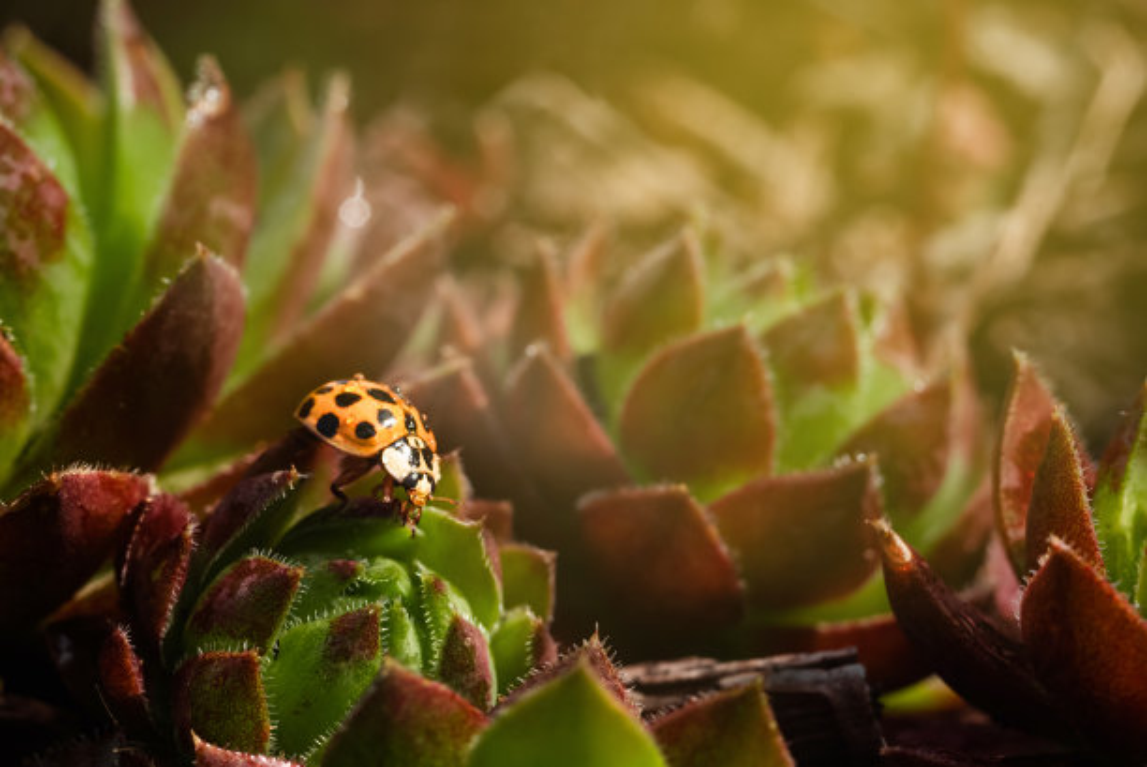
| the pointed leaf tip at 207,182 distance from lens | 3.8 in |
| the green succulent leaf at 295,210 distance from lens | 4.2 in |
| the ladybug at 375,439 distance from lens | 3.5 in |
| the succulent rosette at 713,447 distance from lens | 3.9 in |
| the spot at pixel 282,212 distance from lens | 4.2 in |
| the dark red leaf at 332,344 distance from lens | 3.9 in |
